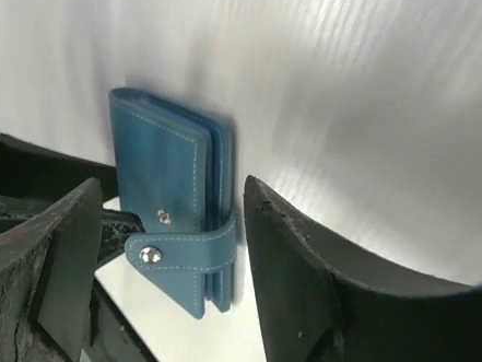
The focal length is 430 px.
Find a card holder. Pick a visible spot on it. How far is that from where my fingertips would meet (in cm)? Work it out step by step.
Where the fingertips would meet: at (173, 187), depth ≈ 14.9 cm
Card holder: at (174, 150), depth ≈ 18.7 cm
Ahead = object depth - fingertip depth = 18.7 - 14.9 = 3.8 cm
Right of the fingertips ≈ -0.1 cm
Down from the fingertips ≈ -1.1 cm
Total distance = √(ahead² + right² + down²) = √(3.8² + (-0.1)² + (-1.1)²) = 4.0 cm
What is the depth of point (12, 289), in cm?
6.8
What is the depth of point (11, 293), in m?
0.067
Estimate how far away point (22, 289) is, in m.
0.072
